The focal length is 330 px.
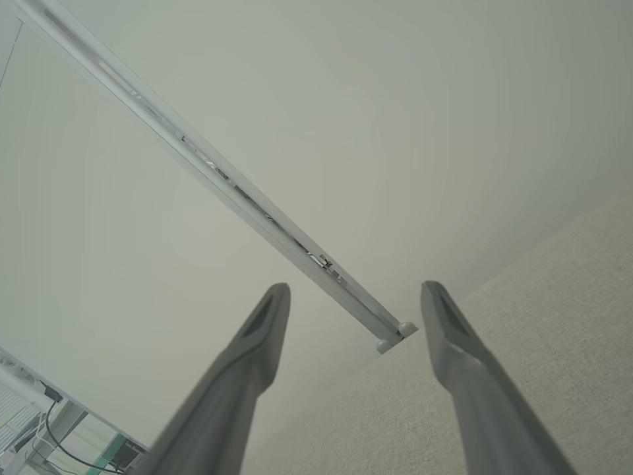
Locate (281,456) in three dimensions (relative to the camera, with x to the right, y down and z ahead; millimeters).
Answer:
(-51, 329, 491)

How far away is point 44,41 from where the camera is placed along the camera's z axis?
0.65 m

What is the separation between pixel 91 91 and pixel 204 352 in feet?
2.15

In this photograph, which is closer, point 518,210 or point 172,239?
point 518,210

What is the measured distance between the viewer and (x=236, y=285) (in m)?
0.80

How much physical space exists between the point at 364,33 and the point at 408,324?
0.60 m

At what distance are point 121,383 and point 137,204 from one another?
59.6 cm

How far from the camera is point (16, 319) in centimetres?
98.7

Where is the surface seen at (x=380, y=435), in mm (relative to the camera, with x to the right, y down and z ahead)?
(69, 212, 342)

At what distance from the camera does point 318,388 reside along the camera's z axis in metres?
0.88

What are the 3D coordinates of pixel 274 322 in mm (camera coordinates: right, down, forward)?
(-11, 23, 90)

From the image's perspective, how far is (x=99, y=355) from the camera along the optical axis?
0.98m

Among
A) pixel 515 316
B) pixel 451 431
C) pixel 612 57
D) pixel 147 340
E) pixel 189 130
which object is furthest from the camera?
pixel 147 340

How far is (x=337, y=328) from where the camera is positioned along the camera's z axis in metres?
0.79

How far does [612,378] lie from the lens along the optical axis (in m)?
0.20

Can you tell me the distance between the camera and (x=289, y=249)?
72.9 cm

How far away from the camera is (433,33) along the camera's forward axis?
524mm

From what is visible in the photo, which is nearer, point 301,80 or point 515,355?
point 515,355

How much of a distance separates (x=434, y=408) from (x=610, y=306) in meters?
0.18

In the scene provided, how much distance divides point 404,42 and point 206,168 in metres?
0.45

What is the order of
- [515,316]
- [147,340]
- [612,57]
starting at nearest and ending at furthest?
[515,316] → [612,57] → [147,340]

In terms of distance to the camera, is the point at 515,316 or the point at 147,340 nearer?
the point at 515,316

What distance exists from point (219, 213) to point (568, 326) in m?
0.65
